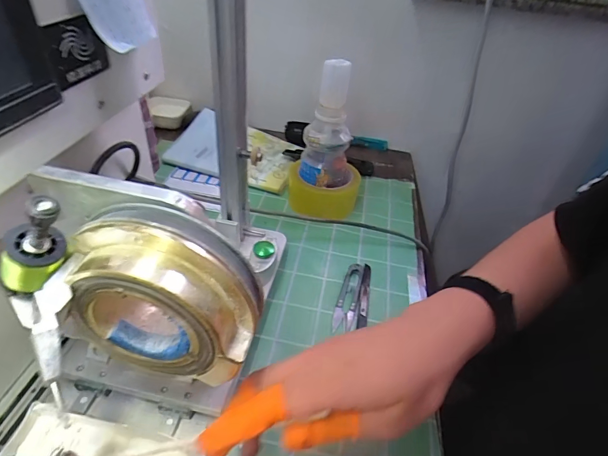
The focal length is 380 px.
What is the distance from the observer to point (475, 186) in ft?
2.396

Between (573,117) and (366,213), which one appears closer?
(366,213)

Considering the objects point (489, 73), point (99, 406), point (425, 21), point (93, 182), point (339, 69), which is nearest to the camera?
point (93, 182)

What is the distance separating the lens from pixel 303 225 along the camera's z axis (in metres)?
0.522

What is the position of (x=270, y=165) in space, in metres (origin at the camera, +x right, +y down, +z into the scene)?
(-0.054, -0.100, 0.605)

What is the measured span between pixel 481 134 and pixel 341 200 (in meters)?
0.333

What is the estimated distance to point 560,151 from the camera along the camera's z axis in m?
0.687

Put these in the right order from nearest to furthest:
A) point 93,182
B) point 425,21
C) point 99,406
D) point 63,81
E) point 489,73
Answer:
point 93,182
point 63,81
point 99,406
point 425,21
point 489,73

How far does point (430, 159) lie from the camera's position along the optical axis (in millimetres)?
695

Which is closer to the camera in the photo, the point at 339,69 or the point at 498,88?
the point at 339,69

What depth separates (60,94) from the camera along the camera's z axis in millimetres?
248

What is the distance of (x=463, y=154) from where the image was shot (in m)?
0.693

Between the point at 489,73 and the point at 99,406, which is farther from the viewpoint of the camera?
the point at 489,73

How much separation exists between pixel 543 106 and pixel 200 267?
676 millimetres

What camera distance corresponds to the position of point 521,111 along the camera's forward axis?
2.122 feet

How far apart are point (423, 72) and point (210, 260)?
1.670 ft

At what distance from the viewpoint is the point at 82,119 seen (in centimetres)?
27.7

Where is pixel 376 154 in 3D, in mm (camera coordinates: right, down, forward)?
(135, -137, 698)

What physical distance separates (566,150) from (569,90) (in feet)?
0.369

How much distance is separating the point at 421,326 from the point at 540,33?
535 millimetres

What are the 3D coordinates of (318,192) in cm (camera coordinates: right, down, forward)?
(1.9, -4.8, 50.6)

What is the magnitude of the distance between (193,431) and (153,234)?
18.4cm

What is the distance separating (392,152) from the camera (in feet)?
2.282
